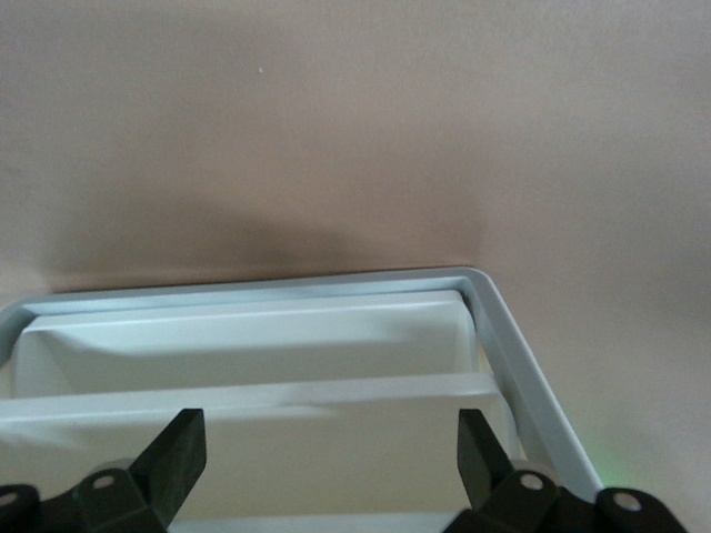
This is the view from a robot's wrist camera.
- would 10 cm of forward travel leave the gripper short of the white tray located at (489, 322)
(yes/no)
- no
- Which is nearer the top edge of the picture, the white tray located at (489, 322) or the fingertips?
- the white tray located at (489, 322)
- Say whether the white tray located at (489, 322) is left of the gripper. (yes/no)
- no
